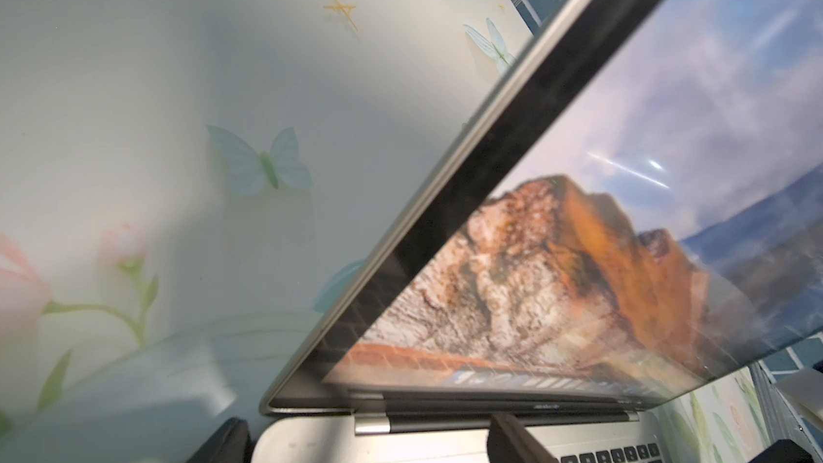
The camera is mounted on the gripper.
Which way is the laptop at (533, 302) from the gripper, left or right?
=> It's right for the laptop at (533, 302).
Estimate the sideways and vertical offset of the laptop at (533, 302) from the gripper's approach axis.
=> Move the gripper 0.046 m right and 0.031 m up.
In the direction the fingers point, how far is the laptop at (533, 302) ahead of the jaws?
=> 0.012 m or so.
